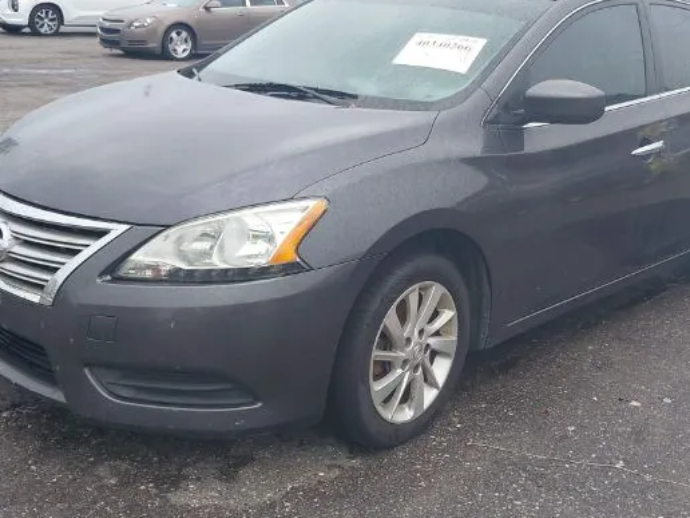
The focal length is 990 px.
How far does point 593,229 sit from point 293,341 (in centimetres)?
165

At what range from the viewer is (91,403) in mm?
3059

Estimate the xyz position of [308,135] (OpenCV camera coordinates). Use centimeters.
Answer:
(-12, -42, 337)

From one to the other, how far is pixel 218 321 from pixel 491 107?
1.40m

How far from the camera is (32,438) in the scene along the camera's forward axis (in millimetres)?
3426

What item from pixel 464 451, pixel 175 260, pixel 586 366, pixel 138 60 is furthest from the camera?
pixel 138 60

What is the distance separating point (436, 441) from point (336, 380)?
1.81 feet

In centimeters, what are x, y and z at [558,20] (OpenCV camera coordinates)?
(89, -99, 405)

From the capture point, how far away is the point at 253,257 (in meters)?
2.99

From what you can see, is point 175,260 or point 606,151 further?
point 606,151

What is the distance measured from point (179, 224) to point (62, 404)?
2.22 ft

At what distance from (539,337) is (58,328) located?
7.68 feet

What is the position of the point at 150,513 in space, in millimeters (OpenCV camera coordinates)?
(-583, 762, 3039)

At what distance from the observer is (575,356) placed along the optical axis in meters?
4.35

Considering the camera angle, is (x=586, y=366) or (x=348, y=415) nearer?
(x=348, y=415)

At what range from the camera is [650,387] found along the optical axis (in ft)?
13.3

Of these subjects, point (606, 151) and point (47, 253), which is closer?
point (47, 253)

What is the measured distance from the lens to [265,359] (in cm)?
300

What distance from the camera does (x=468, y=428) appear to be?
12.0ft

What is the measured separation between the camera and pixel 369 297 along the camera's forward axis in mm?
3209

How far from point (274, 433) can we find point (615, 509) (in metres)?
1.11

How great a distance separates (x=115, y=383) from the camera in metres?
3.05

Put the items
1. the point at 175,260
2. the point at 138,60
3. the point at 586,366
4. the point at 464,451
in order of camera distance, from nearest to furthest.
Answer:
the point at 175,260 → the point at 464,451 → the point at 586,366 → the point at 138,60
